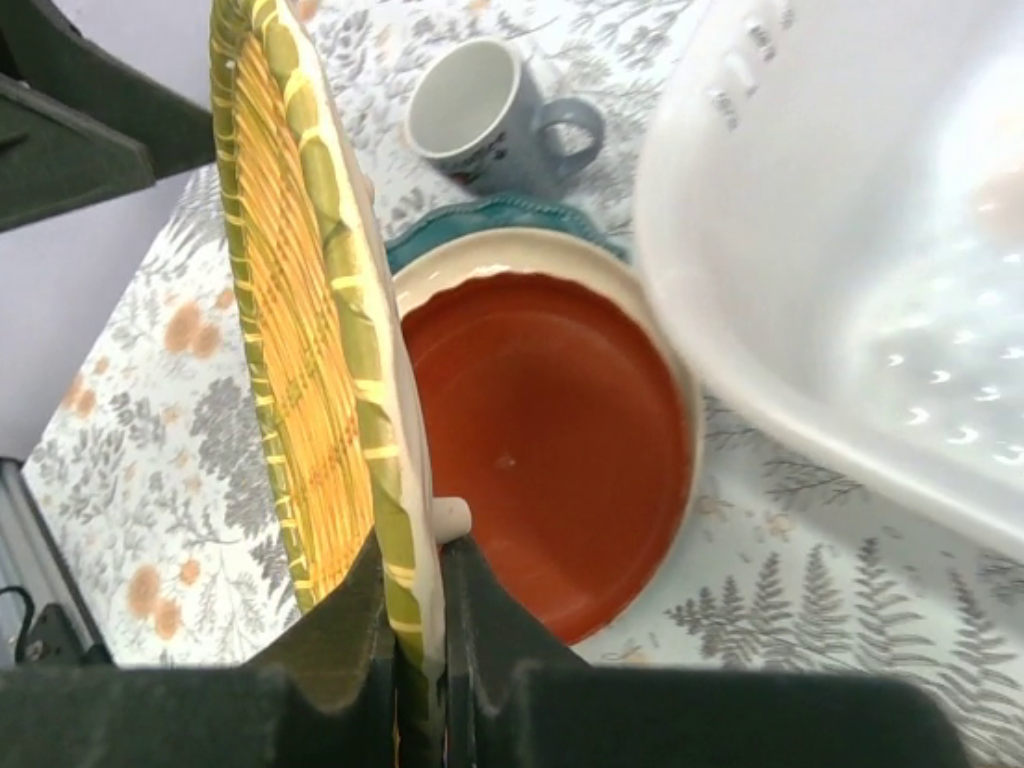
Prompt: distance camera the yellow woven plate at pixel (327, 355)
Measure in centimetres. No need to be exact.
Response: 18 centimeters

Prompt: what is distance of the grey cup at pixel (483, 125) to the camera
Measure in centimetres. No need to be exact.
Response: 37 centimeters

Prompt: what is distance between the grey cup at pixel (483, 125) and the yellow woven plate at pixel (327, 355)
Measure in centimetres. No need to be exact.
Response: 25 centimeters

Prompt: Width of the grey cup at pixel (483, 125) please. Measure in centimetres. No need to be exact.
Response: 6 centimeters

